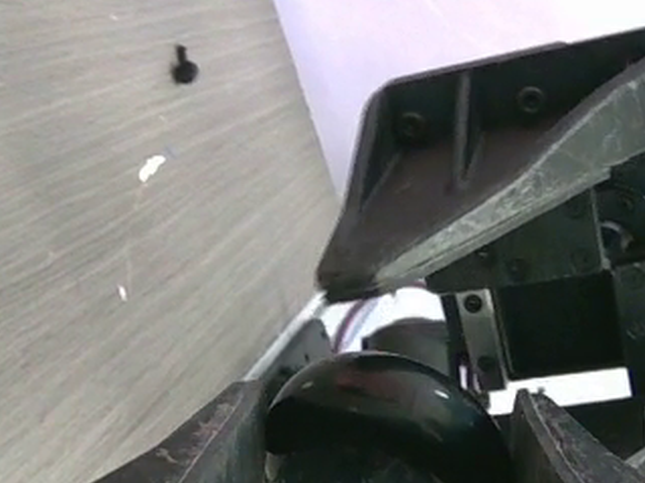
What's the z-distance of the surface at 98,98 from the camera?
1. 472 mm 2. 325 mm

1

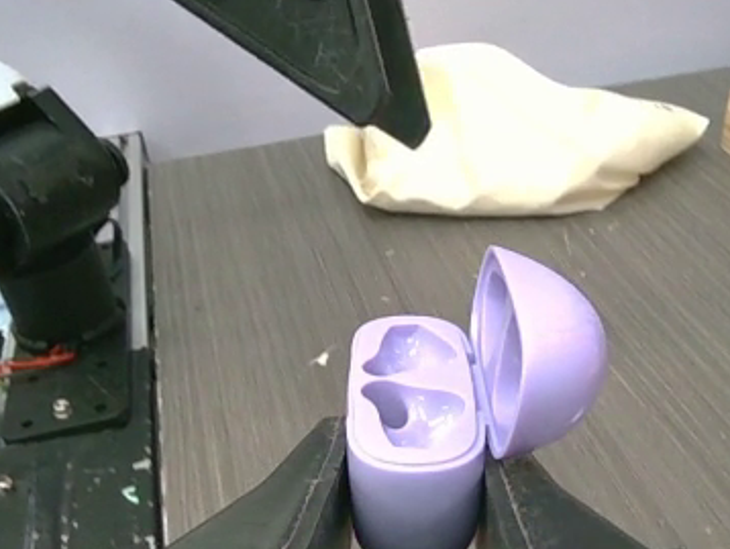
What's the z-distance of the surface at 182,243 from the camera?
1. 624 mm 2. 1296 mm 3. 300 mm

1

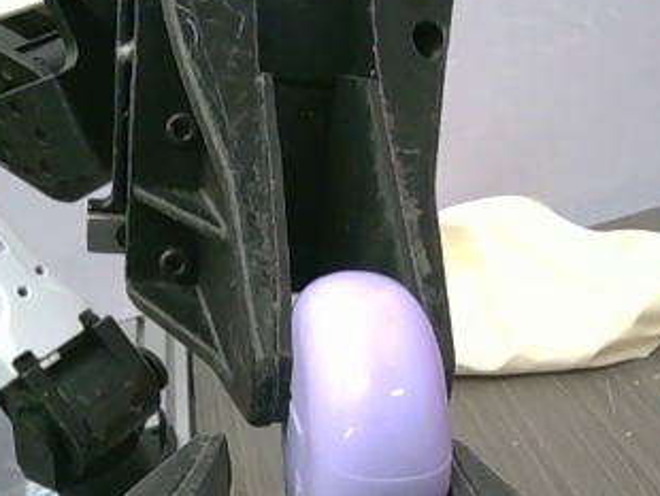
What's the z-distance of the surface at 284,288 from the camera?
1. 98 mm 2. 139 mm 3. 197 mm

2

